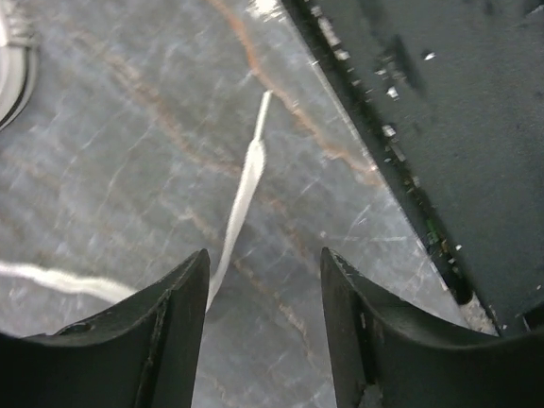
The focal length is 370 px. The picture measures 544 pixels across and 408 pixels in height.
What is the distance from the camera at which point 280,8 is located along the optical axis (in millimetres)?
129

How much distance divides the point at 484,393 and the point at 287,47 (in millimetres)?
121

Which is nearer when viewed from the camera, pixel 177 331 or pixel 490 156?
pixel 177 331

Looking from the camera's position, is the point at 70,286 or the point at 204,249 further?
the point at 70,286

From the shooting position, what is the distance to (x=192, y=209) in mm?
156

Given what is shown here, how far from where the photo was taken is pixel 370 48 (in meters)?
0.128

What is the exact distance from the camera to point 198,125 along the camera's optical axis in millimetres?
145

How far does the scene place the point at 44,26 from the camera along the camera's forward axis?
14.1 cm

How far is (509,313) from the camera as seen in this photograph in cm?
15.0

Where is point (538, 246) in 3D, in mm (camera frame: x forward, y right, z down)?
(139, 101, 16)

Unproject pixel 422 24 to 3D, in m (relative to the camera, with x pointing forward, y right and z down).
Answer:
(0.123, 0.050, -0.060)

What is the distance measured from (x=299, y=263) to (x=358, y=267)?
0.080 feet

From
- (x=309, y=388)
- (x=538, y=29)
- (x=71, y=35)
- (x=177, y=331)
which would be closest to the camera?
(x=177, y=331)

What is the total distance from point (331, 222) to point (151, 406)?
0.318 ft

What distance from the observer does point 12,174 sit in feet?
0.534

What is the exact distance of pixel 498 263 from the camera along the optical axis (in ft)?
0.472

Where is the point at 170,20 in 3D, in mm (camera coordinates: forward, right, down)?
(135, -37, -67)

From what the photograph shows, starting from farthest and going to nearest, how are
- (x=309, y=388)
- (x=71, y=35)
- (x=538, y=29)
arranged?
(x=309, y=388) > (x=71, y=35) > (x=538, y=29)

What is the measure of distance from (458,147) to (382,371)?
9.5 centimetres

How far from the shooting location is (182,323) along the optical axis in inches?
3.90

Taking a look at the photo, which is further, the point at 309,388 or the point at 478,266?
the point at 309,388

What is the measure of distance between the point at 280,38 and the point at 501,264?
0.396ft

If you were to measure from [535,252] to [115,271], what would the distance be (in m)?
0.176
